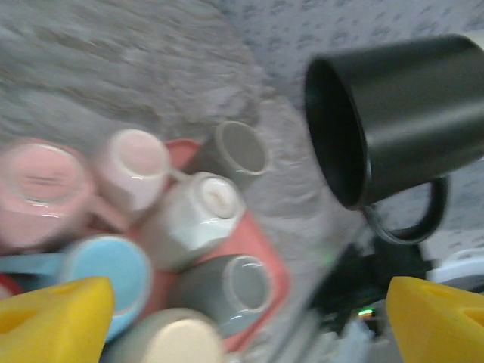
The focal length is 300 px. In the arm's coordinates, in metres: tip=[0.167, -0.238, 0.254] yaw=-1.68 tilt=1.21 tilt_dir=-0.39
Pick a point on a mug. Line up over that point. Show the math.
Mug: at (395, 110)
Where the gripper would land: below the image
Gap right in the image ≈ 0.045 m
Gap up in the image ≈ 0.074 m
Image right, in the arm's axes = (cos(yaw), sin(yaw)) = (cos(-1.68), sin(-1.68)) = (-0.109, -0.994)
Image up, in the arm's axes = (-sin(yaw), cos(yaw)) = (0.994, -0.109)
Move = gap right · image right + gap up · image up = 0.045 · (-0.109, -0.994) + 0.074 · (0.994, -0.109) = (0.069, -0.053) m
Goal = tip + move = (0.167, -0.238) + (0.069, -0.053) = (0.236, -0.291) m
Distance to move = √(0.069² + (-0.053)²) = 0.087 m
Lined up to begin with (within 0.02 m)? 0.087 ≥ 0.02, so no
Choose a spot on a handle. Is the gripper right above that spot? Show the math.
Handle: at (46, 264)
Where the gripper would land: below the image
Gap right in the image ≈ -0.057 m
Gap up in the image ≈ 0.046 m
Image right, in the arm's axes = (cos(yaw), sin(yaw)) = (cos(-1.68), sin(-1.68)) = (-0.109, -0.994)
Image up, in the arm's axes = (-sin(yaw), cos(yaw)) = (0.994, -0.109)
Move = gap right · image right + gap up · image up = -0.057 · (-0.109, -0.994) + 0.046 · (0.994, -0.109) = (0.052, 0.052) m
Goal = tip + move = (0.167, -0.238) + (0.052, 0.052) = (0.219, -0.186) m
Distance to move = √(0.052² + 0.052²) = 0.074 m
Lined up (within 0.02 m)? 0.074 ≥ 0.02, so no
